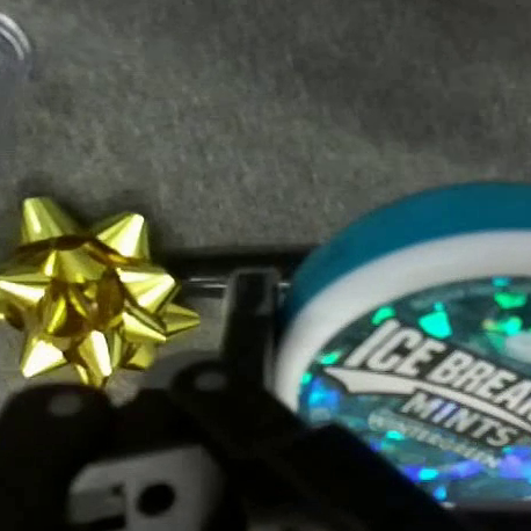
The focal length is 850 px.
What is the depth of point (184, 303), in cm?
28.6
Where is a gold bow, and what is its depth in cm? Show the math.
Pixel: (82, 293)
Edges: (23, 333), (149, 233)
Apparent size = √((149 − 23)² + (333 − 233)²) = 161 px
Real size ≈ 4.9 cm
Distance from the camera = focal length × real size ÷ apparent size = 850 × 4.9 ÷ 161 = 25.9 cm
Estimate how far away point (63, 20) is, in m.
0.21
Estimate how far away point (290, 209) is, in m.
0.26
